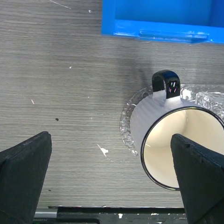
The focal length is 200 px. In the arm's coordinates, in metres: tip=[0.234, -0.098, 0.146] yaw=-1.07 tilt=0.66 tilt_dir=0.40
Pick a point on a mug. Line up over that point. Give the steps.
Mug: at (206, 131)
Spot straight below the gripper: (103, 105)
Gap right in the picture ≈ 0.107 m
Gap up in the picture ≈ -0.015 m
Picture right, in the arm's axes = (cos(yaw), sin(yaw)) = (cos(-1.07), sin(-1.07)) = (0.480, -0.877)
Picture up, in the arm's axes = (-sin(yaw), cos(yaw)) = (0.877, 0.480)
Move = gap right * picture right + gap up * picture up = 0.107 * (0.480, -0.877) + (-0.015) * (0.877, 0.480) = (0.038, -0.101) m
New position = tip + move = (0.234, -0.098) + (0.038, -0.101) = (0.272, -0.199) m
Length of the move = sqrt(0.038^2 + (-0.101)^2) = 0.108 m
Lined up before moving (within 0.02 m)? 0.108 >= 0.02, so no
